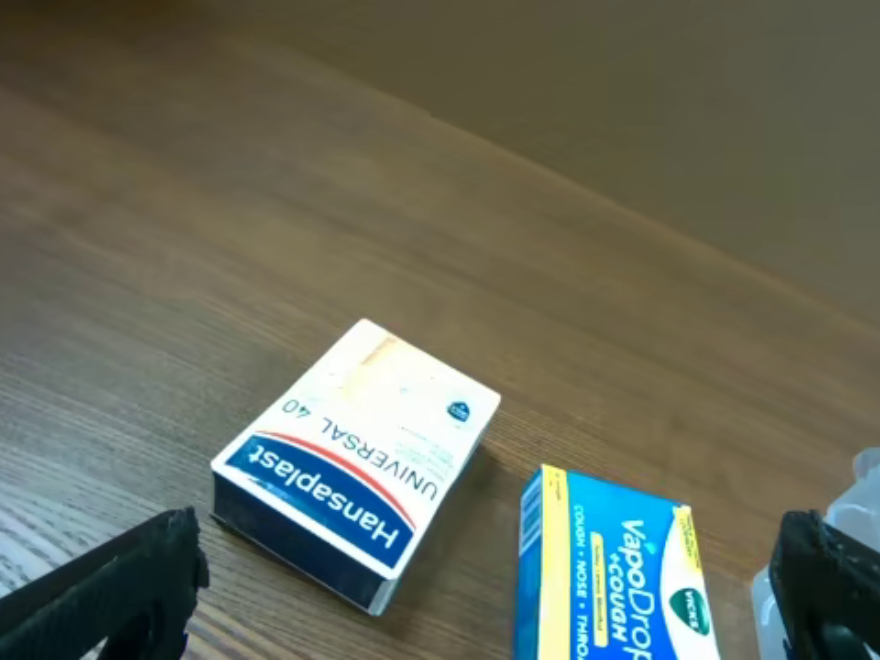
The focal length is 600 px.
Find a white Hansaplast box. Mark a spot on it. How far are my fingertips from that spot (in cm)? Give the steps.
Where the fingertips would meet: at (485, 542), depth: about 9.5 cm
White Hansaplast box: at (362, 464), depth: about 23.2 cm
Ahead = object depth - fingertip depth = 23.2 - 9.5 = 13.7 cm
Right of the fingertips: about -5.0 cm
Down from the fingertips: about 1.8 cm
Distance = sqrt(ahead^2 + right^2 + down^2) = sqrt(13.7^2 + (-5.0)^2 + 1.8^2) = 14.7 cm
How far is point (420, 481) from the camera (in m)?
0.24
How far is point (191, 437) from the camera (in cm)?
26.1
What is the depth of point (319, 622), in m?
0.22
